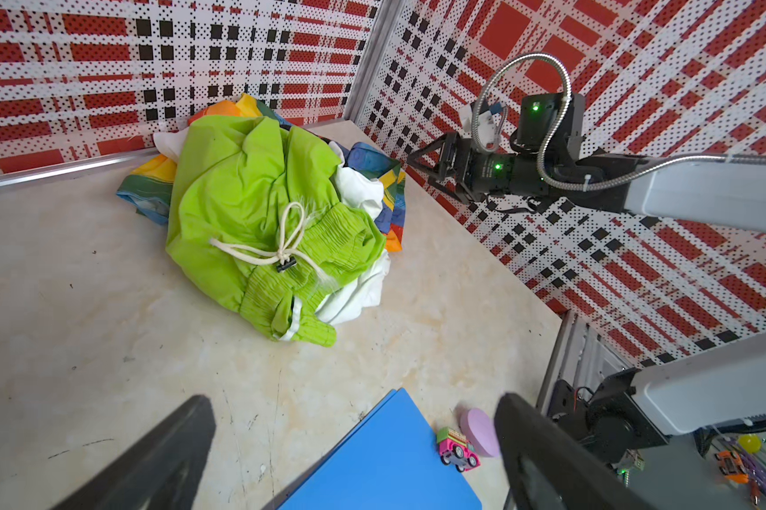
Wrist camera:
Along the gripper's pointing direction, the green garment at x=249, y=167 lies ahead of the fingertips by 11.7 in.
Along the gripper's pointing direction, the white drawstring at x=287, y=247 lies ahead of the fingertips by 9.6 in.
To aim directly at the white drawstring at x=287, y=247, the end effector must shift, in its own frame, down.
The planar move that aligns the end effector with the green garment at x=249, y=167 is 4.7 in left and 0.2 in up.
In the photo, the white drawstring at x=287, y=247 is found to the left of the gripper.
